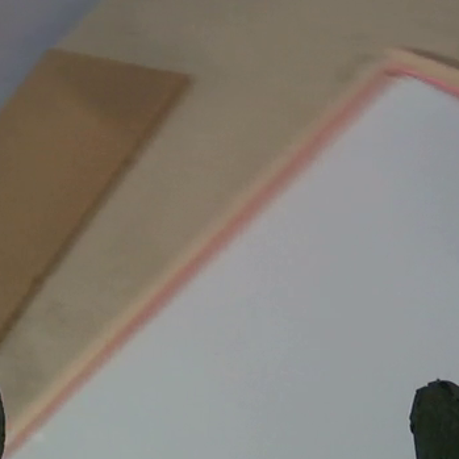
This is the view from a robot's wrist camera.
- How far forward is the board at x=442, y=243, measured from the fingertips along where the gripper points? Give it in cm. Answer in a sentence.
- The gripper's remaining advance to be level with the board at x=442, y=243 is 19.5 centimeters.
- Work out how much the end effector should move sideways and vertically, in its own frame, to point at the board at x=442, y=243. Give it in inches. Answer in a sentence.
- The alignment correction needed for the board at x=442, y=243 in the gripper frame is 5.3 inches right and 2.6 inches down.
